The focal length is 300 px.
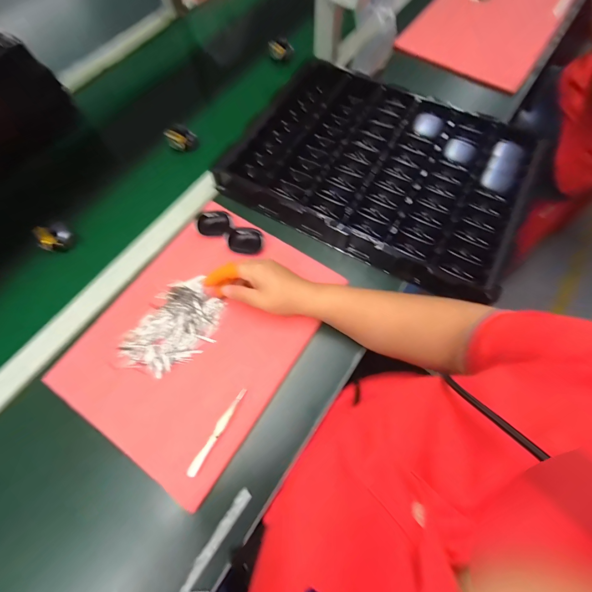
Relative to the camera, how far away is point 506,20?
2.628 feet

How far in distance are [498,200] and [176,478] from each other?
582 mm

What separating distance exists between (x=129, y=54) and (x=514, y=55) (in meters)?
1.010

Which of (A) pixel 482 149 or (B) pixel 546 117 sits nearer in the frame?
(A) pixel 482 149

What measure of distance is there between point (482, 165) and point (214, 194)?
1.470 feet

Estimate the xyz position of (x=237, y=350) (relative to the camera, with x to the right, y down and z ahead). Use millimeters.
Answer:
(-81, 75, 407)

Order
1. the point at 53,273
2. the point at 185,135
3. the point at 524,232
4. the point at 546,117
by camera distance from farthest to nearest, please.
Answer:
the point at 524,232
the point at 546,117
the point at 53,273
the point at 185,135

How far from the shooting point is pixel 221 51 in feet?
3.487

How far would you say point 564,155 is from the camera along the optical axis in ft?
2.308

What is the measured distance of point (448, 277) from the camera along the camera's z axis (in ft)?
1.325

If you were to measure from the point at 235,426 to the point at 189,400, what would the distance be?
0.067 metres

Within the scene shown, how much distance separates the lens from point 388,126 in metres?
0.511

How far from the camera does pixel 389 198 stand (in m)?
0.470

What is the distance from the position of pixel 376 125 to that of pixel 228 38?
86.5 cm

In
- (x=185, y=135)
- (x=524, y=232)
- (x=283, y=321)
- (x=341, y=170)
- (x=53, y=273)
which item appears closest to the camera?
(x=283, y=321)

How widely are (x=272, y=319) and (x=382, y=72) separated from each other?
588 millimetres

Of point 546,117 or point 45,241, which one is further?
point 546,117

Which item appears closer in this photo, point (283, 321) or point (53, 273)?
point (283, 321)

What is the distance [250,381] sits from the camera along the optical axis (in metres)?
0.394

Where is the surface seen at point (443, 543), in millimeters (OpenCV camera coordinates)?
(83, 139, 166)

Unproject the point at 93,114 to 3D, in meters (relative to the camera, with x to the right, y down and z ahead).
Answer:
(-0.492, -0.441, 0.722)

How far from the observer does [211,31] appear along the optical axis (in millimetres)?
998

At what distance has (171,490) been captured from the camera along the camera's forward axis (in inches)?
13.47
